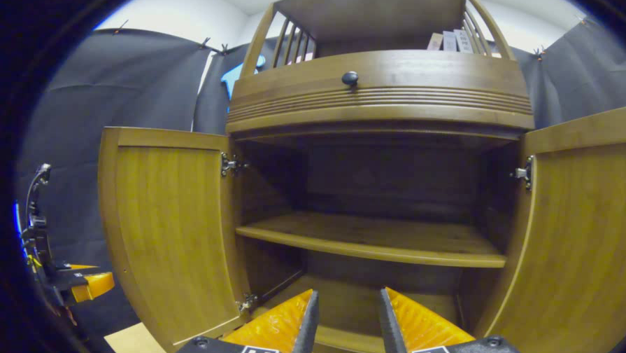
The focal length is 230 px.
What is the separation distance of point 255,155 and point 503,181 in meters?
0.419

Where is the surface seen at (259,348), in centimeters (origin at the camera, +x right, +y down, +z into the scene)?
(-2.4, 6.9, 5.8)

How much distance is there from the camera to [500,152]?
10.23 inches

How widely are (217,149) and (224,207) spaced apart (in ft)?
0.339

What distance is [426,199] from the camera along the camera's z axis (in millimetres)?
467

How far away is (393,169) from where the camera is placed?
19.79 inches

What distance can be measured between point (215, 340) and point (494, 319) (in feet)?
1.048

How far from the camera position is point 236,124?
1.098 feet

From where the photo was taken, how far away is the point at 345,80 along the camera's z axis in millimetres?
245

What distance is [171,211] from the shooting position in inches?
10.13

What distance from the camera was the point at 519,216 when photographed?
7.02 inches

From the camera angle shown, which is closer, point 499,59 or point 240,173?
point 499,59

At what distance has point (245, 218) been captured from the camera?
38.4cm

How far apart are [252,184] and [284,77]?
0.714 ft

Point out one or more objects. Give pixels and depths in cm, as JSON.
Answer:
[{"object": "round knob", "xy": [350, 78], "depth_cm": 24.3}, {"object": "wooden shoe cabinet", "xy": [382, 87], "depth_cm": 23.3}]

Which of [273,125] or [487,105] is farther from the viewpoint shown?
[273,125]

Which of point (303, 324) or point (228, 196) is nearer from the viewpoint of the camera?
point (303, 324)

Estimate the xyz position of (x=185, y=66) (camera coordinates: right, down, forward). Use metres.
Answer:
(-0.662, -0.647, 0.874)
